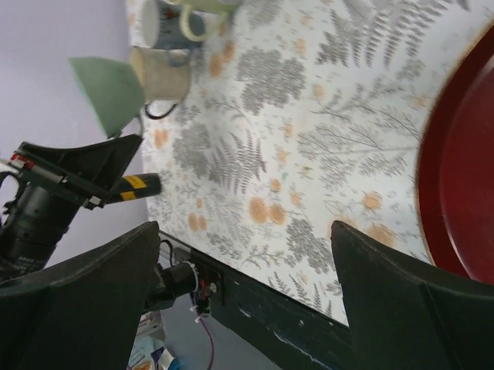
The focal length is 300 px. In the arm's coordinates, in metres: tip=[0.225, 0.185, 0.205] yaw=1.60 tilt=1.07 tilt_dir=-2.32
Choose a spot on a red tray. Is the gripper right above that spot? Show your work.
Red tray: at (457, 153)
Where the gripper would land: (419, 182)
Error right in the picture: about 0.028 m
Error up in the picture: about 0.027 m
Picture right, in the arm's axes = (cos(yaw), sin(yaw)) = (cos(1.60), sin(1.60)) = (-0.029, 1.000)
Picture up, in the arm's axes = (-sin(yaw), cos(yaw)) = (-1.000, -0.029)
Move = error right * picture right + error up * picture up = 0.028 * (-0.029, 1.000) + 0.027 * (-1.000, -0.029) = (-0.028, 0.027) m
New position = tip + move = (0.225, 0.185) + (-0.028, 0.027) = (0.197, 0.212) m
Distance to move = sqrt((-0.028)^2 + 0.027^2) = 0.039 m
Lined up (within 0.02 m)? 0.039 >= 0.02, so no
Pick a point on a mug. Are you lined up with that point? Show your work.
Mug: at (160, 17)
Where the gripper would land: (419, 182)
Error right in the picture: about -0.330 m
Error up in the picture: about 0.199 m
Picture right, in the arm's axes = (cos(yaw), sin(yaw)) = (cos(1.60), sin(1.60)) = (-0.029, 1.000)
Picture up, in the arm's axes = (-sin(yaw), cos(yaw)) = (-1.000, -0.029)
Move = error right * picture right + error up * picture up = -0.330 * (-0.029, 1.000) + 0.199 * (-1.000, -0.029) = (-0.189, -0.336) m
New position = tip + move = (0.225, 0.185) + (-0.189, -0.336) = (0.036, -0.151) m
Distance to move = sqrt((-0.189)^2 + (-0.336)^2) = 0.386 m
Lined up (within 0.02 m)? 0.386 >= 0.02, so no
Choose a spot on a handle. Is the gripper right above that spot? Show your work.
Handle: at (187, 11)
Where the gripper would land: (419, 182)
Error right in the picture: about -0.264 m
Error up in the picture: about 0.190 m
Picture right, in the arm's axes = (cos(yaw), sin(yaw)) = (cos(1.60), sin(1.60)) = (-0.029, 1.000)
Picture up, in the arm's axes = (-sin(yaw), cos(yaw)) = (-1.000, -0.029)
Move = error right * picture right + error up * picture up = -0.264 * (-0.029, 1.000) + 0.190 * (-1.000, -0.029) = (-0.182, -0.270) m
New position = tip + move = (0.225, 0.185) + (-0.182, -0.270) = (0.043, -0.085) m
Distance to move = sqrt((-0.182)^2 + (-0.270)^2) = 0.326 m
Lined up (within 0.02 m)? 0.326 >= 0.02, so no
